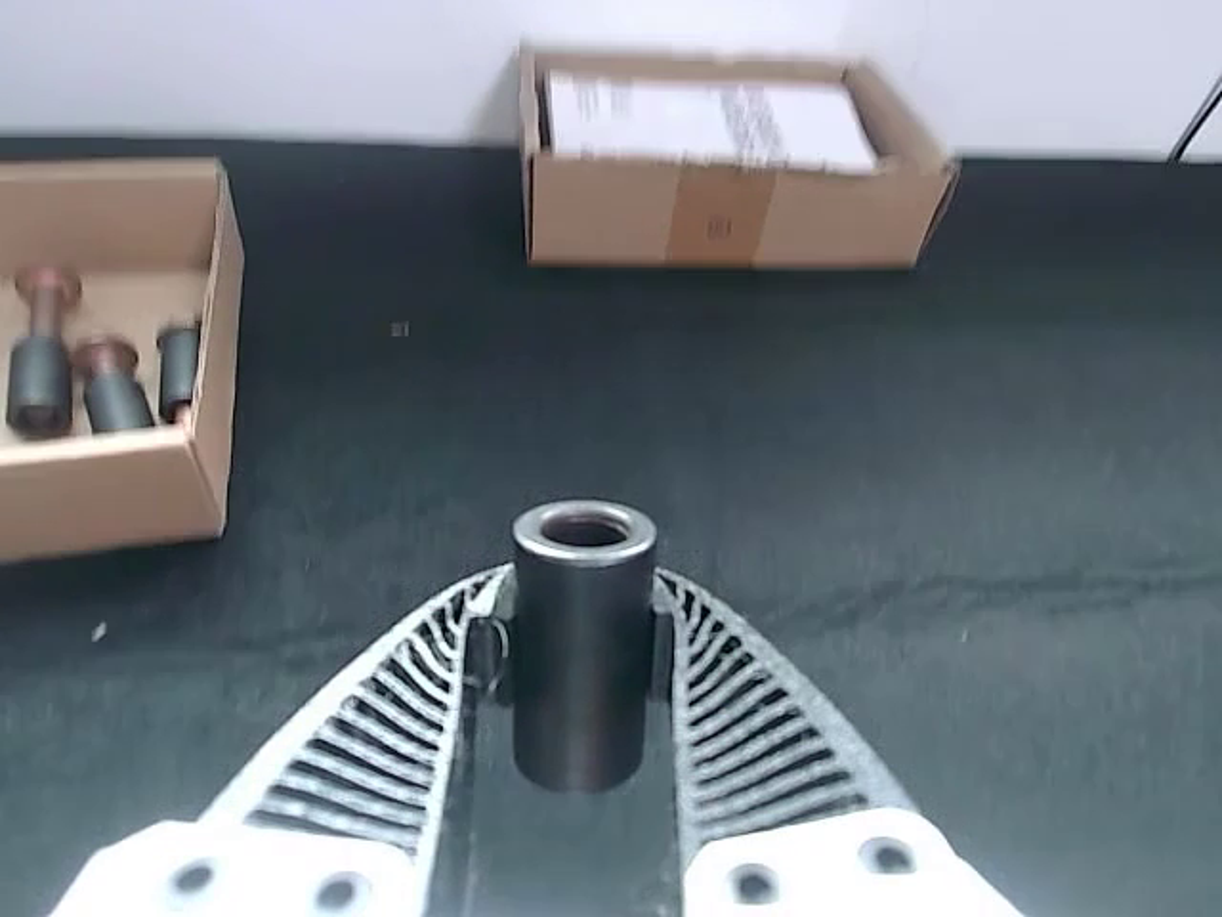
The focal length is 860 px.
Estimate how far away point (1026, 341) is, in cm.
38.5
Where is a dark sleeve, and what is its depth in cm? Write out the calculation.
Position in the image: (581, 660)
Edge pixels: (511, 642), (652, 649)
Size in the image = sqrt((652 - 511)^2 + (649 - 642)^2) = 141 px
True size ≈ 2.0 cm
Distance = focal length * true size / size in the image = 860 * 2.0 / 141 = 12.2 cm
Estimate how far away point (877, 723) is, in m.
0.247
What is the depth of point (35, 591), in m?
0.256
